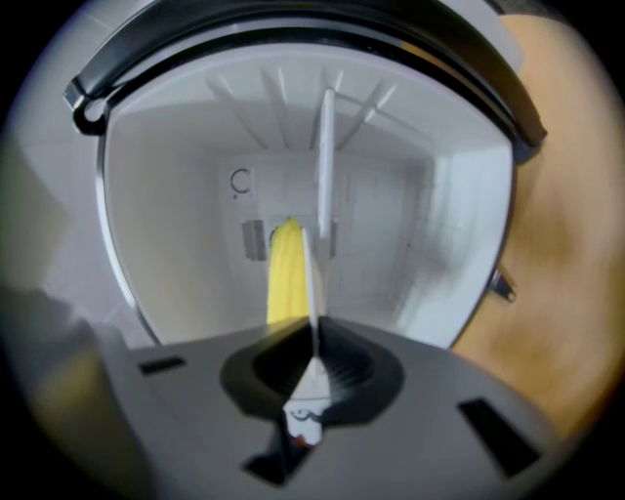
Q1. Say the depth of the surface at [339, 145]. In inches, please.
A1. 7.7 inches

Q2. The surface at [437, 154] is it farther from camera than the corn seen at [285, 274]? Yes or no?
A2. Yes

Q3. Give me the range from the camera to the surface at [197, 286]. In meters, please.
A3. 0.192 meters

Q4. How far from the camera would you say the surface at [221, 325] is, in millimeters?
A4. 240 millimeters

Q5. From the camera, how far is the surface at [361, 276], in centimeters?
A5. 33.0 centimeters

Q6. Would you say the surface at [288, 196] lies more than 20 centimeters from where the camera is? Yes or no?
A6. Yes

